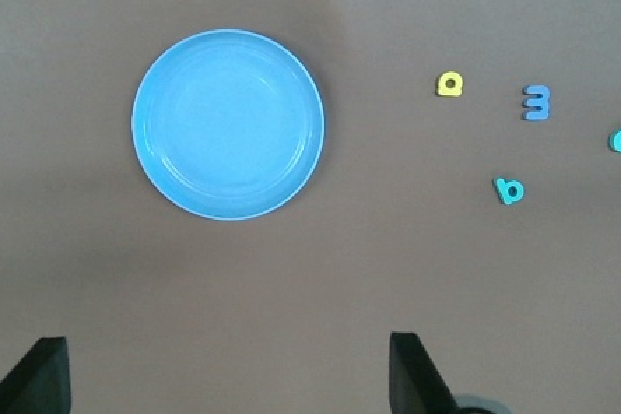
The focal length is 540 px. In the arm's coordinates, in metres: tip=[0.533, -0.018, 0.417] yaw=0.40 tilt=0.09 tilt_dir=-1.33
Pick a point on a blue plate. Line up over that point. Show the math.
Blue plate: pixel (228, 109)
Spot straight below the gripper: (261, 131)
Offset right in the image: about -0.034 m
Offset up in the image: about 0.024 m
Image right, in the arm's axes = (cos(yaw), sin(yaw)) = (cos(0.40), sin(0.40)) = (0.921, 0.389)
Image up, in the arm's axes = (-sin(yaw), cos(yaw)) = (-0.389, 0.921)
Move = offset right * image right + offset up * image up = -0.034 * (0.921, 0.389) + 0.024 * (-0.389, 0.921) = (-0.041, 0.009) m
Target = tip + move = (0.533, -0.018) + (-0.041, 0.009) = (0.492, -0.009) m
Distance to move = sqrt((-0.041)^2 + 0.009^2) = 0.042 m
Lined up to begin with (within 0.02 m)? 0.042 >= 0.02, so no
